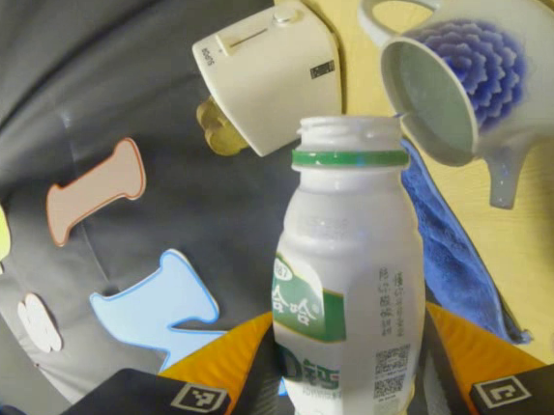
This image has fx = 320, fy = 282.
Input: Work out how far point (509, 194) is from the camera's viewpoint.
Output: Looks like 11.3 centimeters.
Input: Work out how far point (470, 175) is from the camera's viewpoint.
Output: Looks like 25.3 centimeters.
Input: Work out how far point (215, 278) is from the camera's viewpoint.
Output: Looks like 51.1 centimeters.
Input: Work out how far point (247, 144) is from the camera's viewpoint.
Output: Looks like 49.8 centimeters.
